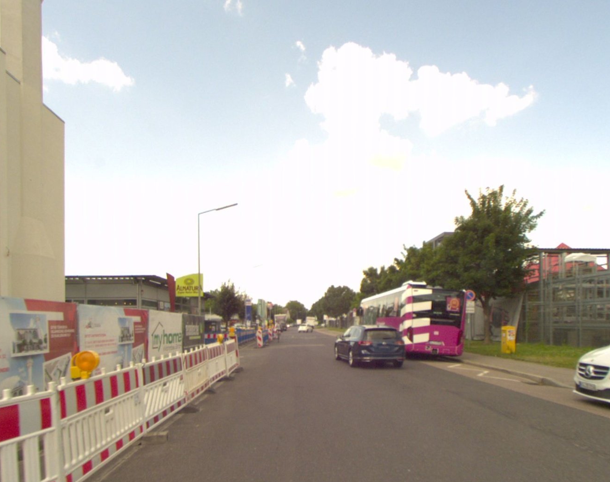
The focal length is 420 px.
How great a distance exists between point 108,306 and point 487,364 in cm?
2534

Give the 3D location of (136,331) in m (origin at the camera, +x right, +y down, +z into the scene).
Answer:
(-4.06, 2.17, 9.95)

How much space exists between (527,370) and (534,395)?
499cm

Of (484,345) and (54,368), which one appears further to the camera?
(484,345)

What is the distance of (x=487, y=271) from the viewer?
82.7ft

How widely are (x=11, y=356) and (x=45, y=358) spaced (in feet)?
2.47

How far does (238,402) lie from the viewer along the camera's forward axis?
28.7ft

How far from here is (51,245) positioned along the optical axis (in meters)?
20.4

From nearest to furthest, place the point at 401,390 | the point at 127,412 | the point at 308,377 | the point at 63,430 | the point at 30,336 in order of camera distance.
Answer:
the point at 63,430
the point at 127,412
the point at 30,336
the point at 401,390
the point at 308,377

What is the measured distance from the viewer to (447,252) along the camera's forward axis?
2727 cm

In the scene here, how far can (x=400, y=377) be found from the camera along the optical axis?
12.1m

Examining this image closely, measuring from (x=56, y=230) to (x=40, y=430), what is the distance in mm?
20459

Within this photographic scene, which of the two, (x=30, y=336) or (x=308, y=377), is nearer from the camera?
(x=30, y=336)

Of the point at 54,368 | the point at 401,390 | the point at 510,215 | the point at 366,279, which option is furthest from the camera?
the point at 366,279

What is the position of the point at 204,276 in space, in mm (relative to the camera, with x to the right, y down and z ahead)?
(-7369, 2682, 31132)

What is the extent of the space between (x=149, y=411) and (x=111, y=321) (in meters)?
3.55

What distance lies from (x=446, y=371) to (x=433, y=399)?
5937 millimetres

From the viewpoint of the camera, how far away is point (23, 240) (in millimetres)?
17934

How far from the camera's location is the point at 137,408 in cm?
536

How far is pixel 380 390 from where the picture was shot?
976 cm

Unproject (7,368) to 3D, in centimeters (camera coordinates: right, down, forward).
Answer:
(-394, 168, 535)

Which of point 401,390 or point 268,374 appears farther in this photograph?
point 268,374

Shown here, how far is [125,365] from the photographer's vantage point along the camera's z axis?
9.08 m
